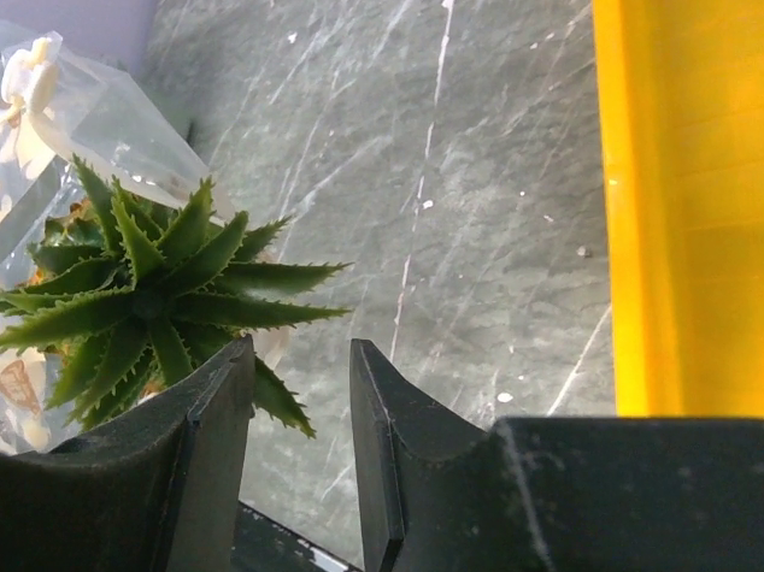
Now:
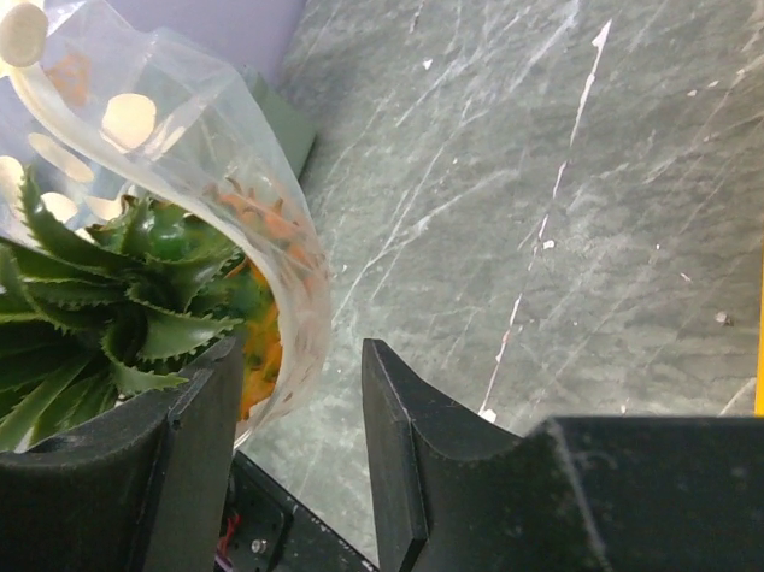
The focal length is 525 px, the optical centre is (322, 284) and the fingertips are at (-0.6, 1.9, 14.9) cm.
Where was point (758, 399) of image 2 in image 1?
[615, 323]
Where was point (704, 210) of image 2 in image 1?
[556, 154]
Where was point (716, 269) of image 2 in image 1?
[572, 207]
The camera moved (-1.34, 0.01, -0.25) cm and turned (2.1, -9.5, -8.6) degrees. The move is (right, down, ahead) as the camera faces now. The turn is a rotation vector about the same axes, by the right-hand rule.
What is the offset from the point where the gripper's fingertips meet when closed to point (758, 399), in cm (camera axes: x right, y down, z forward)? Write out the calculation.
In image 1: (615, 323)
Lens distortion: small, but there's too little parallax to triangulate reliably
Depth by eye: about 19.8 cm
Right of the camera: about 16.7 cm
Down from the camera: about 4.4 cm
Offset = (right, down, depth) - fingertips = (16.7, 4.4, 19.8) - (-0.6, 1.9, 14.9) = (17.3, 2.5, 4.9) cm
Between the fingers? no
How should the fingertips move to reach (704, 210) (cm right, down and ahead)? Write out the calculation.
In image 1: (556, 154)
Lens distortion: small, but there's too little parallax to triangulate reliably
Depth by eye: about 29.1 cm
Right of the camera: about 21.5 cm
Down from the camera: about -4.2 cm
Offset = (right, down, depth) - fingertips = (21.5, -4.2, 29.1) - (-0.6, 1.9, 14.9) = (22.1, -6.1, 14.2) cm
Between the fingers? no
